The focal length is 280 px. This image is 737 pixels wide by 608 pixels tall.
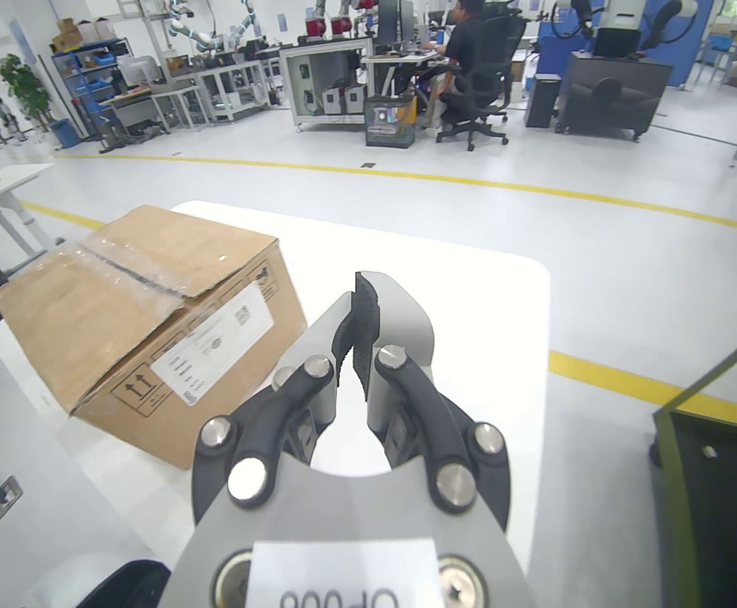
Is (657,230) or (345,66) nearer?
(657,230)

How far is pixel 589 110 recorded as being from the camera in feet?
7.924

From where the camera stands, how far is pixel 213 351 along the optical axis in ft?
0.977

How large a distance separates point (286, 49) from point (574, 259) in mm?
3498

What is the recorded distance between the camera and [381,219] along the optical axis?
1.798 metres

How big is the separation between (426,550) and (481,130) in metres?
3.143

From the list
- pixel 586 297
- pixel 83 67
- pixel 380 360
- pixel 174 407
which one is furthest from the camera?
pixel 83 67

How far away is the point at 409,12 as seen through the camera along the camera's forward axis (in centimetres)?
266.1

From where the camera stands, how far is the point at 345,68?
3187mm

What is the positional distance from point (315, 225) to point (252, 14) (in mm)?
5855

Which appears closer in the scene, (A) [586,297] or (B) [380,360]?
(B) [380,360]

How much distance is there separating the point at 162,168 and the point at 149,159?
0.643 metres

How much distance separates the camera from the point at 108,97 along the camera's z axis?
13.723 ft

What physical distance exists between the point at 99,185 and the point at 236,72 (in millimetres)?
2923

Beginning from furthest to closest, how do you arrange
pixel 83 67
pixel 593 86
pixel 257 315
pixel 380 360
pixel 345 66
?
pixel 83 67
pixel 345 66
pixel 593 86
pixel 257 315
pixel 380 360

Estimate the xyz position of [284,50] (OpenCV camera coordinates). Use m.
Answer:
(-0.819, -2.682, 2.902)

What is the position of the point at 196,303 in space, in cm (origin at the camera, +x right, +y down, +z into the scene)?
(-15.8, 0.8, 26.6)

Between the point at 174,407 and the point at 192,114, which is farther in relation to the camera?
the point at 192,114

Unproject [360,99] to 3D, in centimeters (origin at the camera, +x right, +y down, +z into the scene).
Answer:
(1.4, -214.9, 298.0)

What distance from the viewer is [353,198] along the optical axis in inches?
80.57

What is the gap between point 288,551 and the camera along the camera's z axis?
1.88 inches

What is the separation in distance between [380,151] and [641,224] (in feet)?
7.000

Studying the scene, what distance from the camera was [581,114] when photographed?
2.475 m
